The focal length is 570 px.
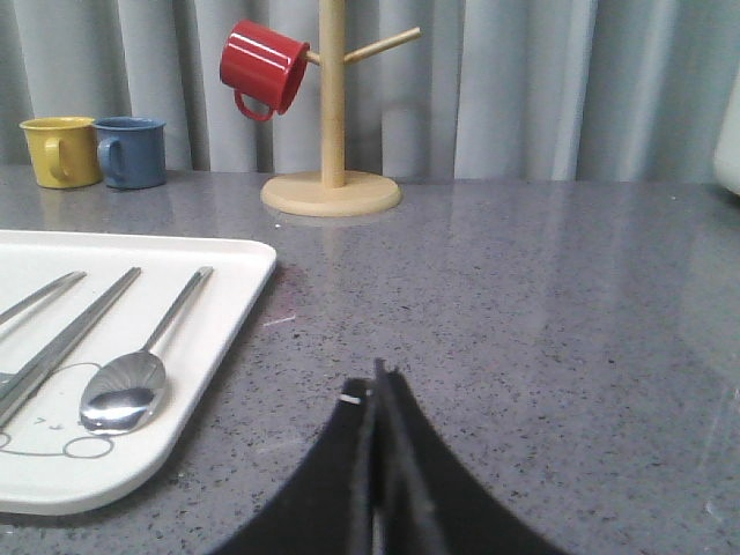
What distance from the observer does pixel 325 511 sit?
69mm

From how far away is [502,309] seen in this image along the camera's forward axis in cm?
37.1

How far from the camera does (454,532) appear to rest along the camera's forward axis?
0.211 ft

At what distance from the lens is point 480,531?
0.064 metres

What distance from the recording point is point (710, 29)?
622 millimetres

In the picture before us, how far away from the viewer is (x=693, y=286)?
1.345 feet

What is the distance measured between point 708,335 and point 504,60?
1.301ft

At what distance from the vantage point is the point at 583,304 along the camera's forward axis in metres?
0.380

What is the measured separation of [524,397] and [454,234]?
0.794ft

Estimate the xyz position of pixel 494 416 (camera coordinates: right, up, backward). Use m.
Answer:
(0.060, -0.072, -0.268)

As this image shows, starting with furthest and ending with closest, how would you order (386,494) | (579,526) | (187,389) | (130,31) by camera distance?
(130,31), (187,389), (579,526), (386,494)

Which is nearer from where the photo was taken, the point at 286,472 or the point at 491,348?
the point at 286,472

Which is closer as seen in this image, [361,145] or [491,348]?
[491,348]

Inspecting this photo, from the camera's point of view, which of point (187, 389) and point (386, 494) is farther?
point (187, 389)

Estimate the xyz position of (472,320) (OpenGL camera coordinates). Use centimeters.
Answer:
(6.6, -3.5, -35.5)

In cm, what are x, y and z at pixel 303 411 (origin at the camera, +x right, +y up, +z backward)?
(-3.0, -7.0, -27.1)

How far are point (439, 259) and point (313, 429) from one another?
0.223 m

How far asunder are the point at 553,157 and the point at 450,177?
0.401 ft

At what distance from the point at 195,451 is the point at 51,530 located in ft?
0.190

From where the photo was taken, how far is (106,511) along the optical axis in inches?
8.48

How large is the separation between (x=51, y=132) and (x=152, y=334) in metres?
0.384

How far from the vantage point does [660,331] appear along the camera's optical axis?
34.8 cm

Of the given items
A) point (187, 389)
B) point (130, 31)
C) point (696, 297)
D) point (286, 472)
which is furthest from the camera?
point (130, 31)
